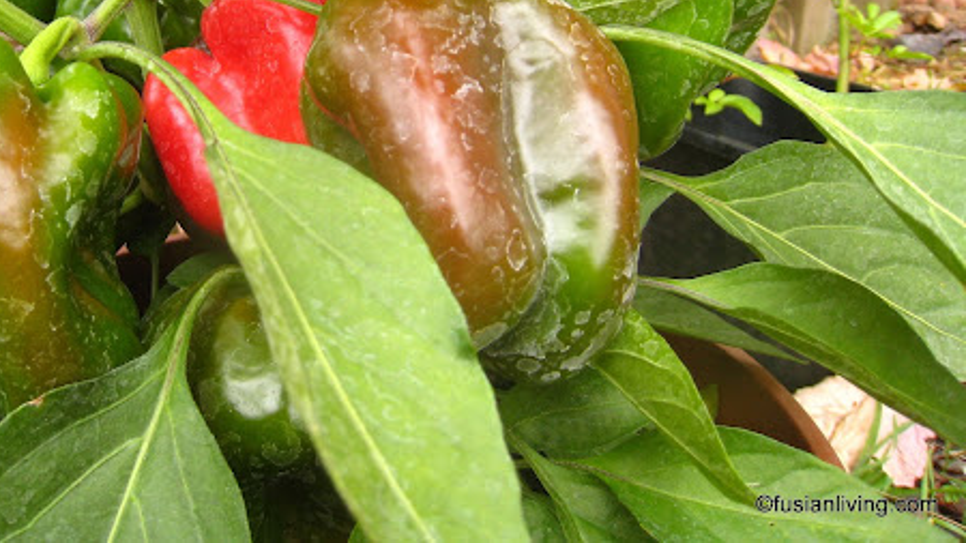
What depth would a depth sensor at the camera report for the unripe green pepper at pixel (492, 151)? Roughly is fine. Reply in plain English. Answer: Close to 0.33 metres.
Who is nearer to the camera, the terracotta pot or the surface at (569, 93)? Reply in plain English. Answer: That's the surface at (569, 93).
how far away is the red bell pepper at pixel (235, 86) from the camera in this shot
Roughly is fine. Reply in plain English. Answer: Maybe 0.42 metres.
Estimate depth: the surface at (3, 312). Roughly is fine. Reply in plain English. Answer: I'd say 0.34 metres.
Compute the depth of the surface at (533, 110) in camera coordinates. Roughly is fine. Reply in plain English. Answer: The surface at (533, 110) sits about 0.34 metres away.
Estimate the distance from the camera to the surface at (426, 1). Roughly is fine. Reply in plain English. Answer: Depth: 0.34 metres.
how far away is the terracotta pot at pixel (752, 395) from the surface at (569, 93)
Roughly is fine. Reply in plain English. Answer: ~0.15 metres
